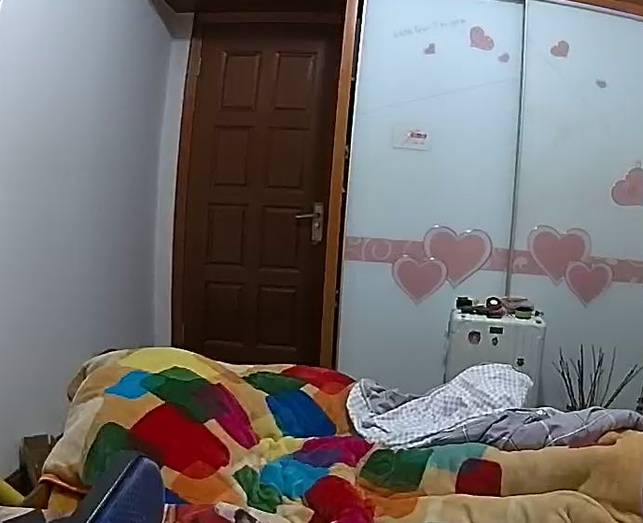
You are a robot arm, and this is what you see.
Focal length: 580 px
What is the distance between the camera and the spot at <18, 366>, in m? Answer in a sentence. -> The distance from the camera to the spot at <18, 366> is 1.736 m.
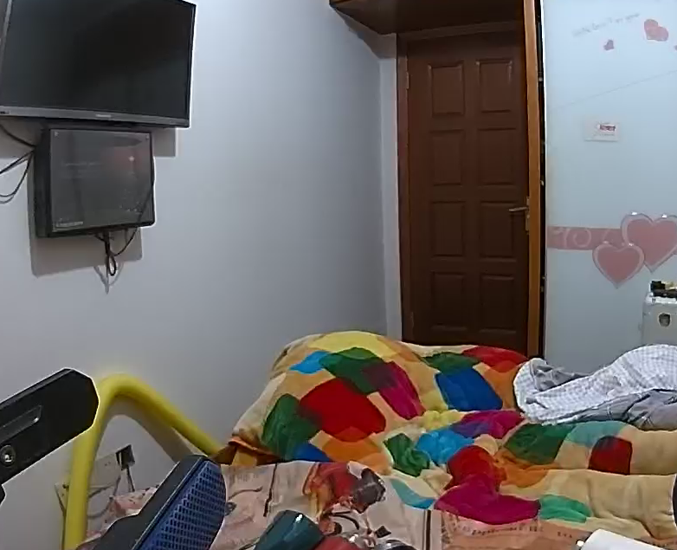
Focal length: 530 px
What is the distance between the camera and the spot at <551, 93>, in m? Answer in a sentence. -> The distance from the camera to the spot at <551, 93> is 2.127 m.
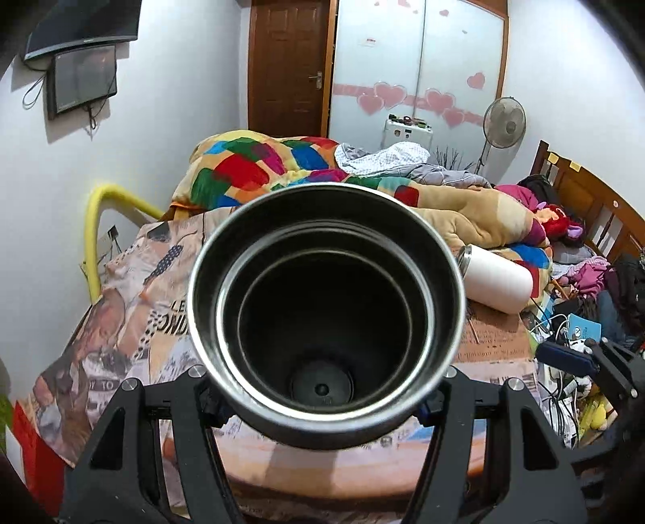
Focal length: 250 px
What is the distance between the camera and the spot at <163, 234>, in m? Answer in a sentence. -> The distance from the camera to the spot at <163, 234> is 0.614 m.
